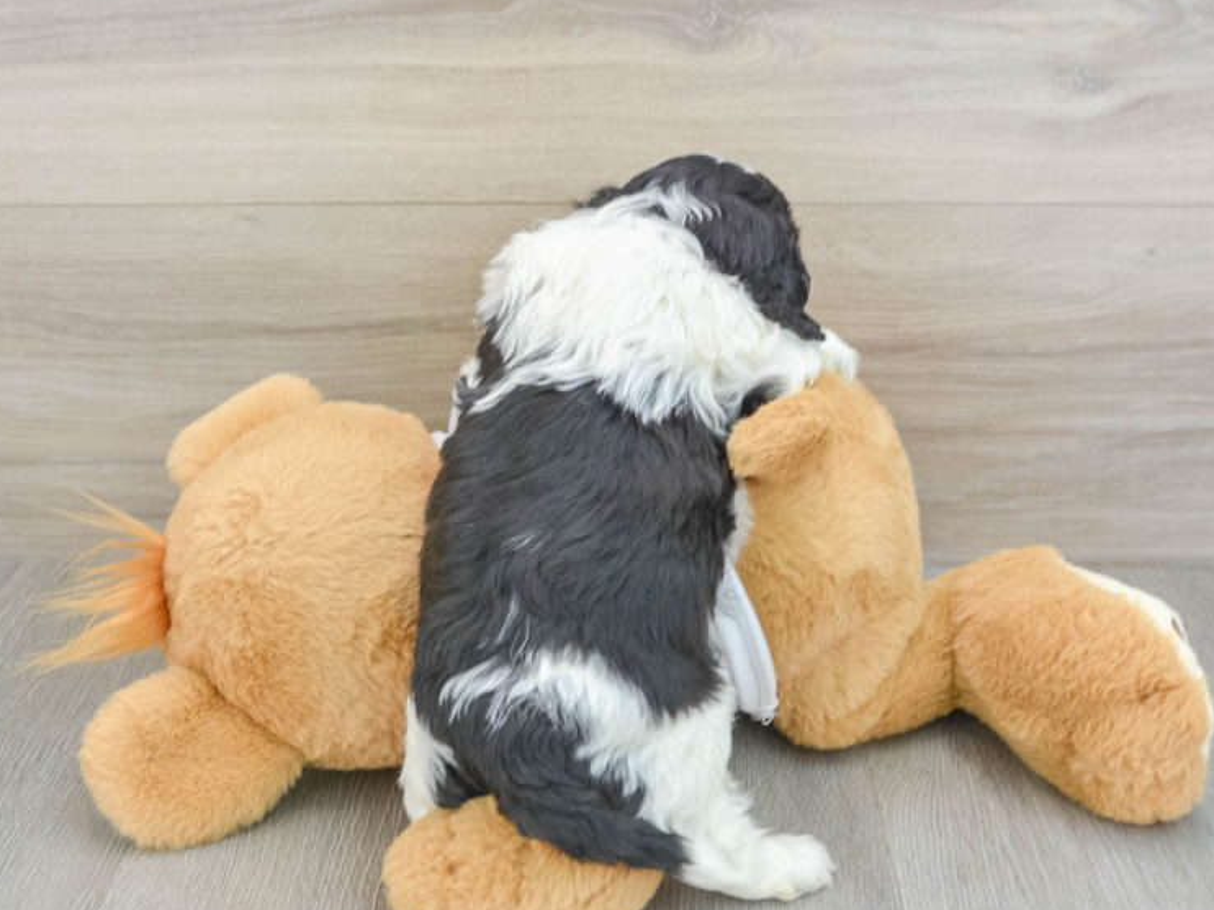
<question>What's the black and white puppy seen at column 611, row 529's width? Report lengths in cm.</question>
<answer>12 centimeters</answer>
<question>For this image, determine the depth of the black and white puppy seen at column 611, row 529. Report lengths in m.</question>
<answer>0.55 meters</answer>
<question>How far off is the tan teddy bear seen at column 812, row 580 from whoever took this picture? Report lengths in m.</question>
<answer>0.63 meters</answer>
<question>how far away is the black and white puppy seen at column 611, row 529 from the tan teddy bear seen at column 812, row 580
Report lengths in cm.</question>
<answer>12 centimeters</answer>
